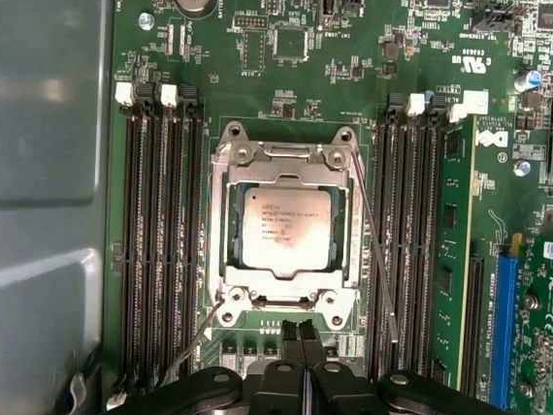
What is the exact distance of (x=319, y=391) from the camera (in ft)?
0.339

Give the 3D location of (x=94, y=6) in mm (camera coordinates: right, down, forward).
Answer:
(-86, -95, 181)

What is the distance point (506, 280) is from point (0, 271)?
0.221 m

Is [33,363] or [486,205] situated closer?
[33,363]

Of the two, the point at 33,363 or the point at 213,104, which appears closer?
the point at 33,363

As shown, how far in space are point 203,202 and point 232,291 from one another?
47 millimetres

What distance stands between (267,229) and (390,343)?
8.8 centimetres

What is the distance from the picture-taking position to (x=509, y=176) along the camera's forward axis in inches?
7.91

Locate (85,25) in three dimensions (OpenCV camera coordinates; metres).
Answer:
(-0.087, -0.083, 0.174)

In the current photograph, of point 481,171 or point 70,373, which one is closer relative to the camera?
point 70,373

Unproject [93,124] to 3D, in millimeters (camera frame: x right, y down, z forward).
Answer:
(-89, -40, 186)

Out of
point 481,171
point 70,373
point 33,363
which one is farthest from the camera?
point 481,171

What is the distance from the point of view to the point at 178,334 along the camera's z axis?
19.8 centimetres

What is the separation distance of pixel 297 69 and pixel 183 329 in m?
0.146

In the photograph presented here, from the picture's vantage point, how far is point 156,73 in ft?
0.641

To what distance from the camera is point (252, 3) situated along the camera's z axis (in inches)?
7.71

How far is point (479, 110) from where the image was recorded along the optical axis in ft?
0.654

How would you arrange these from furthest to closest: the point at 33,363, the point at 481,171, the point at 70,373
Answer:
1. the point at 481,171
2. the point at 70,373
3. the point at 33,363

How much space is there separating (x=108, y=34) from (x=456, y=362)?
0.229m

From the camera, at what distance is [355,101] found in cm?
19.8

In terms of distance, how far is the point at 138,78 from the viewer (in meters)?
0.196

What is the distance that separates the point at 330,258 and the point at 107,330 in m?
0.121

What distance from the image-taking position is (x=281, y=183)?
192 mm
